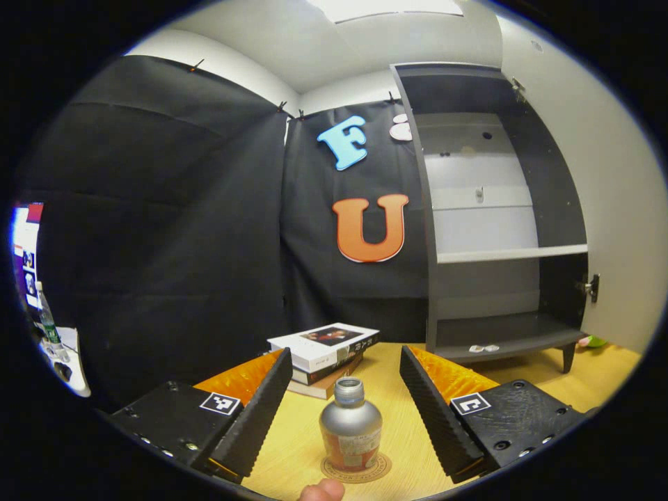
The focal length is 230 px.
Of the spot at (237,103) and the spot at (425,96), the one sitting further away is the spot at (237,103).
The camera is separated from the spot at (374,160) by 36.0in.
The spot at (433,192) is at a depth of 23.4in.
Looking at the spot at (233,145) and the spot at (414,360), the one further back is the spot at (233,145).
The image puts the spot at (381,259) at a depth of 31.8in.
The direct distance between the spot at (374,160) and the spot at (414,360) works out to 38.2in.
